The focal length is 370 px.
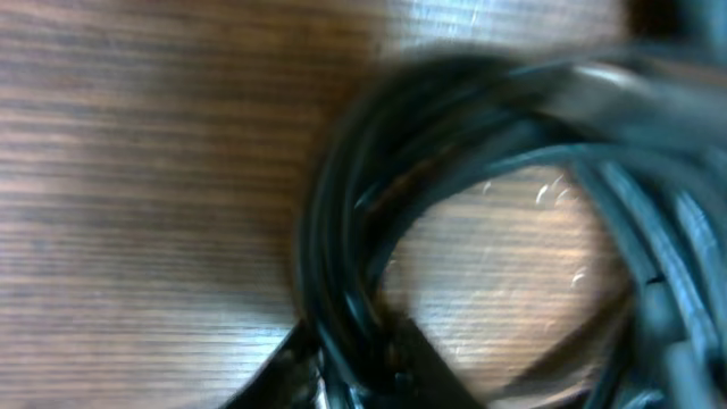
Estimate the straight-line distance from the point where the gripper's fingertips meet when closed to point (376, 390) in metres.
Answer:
0.015

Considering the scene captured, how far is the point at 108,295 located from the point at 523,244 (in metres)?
0.100

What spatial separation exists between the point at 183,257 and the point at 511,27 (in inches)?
3.29

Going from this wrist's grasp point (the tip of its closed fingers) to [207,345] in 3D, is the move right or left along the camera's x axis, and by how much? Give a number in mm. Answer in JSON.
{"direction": "left", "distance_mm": 40}

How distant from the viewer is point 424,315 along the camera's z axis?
3.83 inches

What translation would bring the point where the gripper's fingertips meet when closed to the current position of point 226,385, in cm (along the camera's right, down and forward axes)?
(-3.7, 1.7, 0.7)

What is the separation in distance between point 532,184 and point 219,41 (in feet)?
0.232

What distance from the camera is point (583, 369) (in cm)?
11.2

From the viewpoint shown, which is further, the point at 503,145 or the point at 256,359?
the point at 256,359

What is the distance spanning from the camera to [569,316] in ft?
0.336

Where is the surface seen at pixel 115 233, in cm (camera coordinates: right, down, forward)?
(-5.4, 0.6, 8.0)

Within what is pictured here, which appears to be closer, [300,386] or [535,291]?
[300,386]

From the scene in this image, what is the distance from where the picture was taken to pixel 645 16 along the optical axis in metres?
0.070

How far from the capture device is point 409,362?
2.88 inches

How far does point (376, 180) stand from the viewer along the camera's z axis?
3.14 inches

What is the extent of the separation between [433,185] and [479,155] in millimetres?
12

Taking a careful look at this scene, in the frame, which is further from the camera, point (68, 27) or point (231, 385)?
point (231, 385)

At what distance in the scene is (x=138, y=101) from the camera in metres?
0.069

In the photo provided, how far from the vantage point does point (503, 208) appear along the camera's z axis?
8.6 cm

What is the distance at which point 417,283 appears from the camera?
93 mm

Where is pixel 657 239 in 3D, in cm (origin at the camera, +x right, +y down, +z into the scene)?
(7.2, 0.8, 9.0)

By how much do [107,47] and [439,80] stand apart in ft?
0.198

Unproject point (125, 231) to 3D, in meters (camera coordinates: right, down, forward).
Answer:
(-0.052, 0.006, 0.080)

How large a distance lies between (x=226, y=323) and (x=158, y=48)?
0.064m
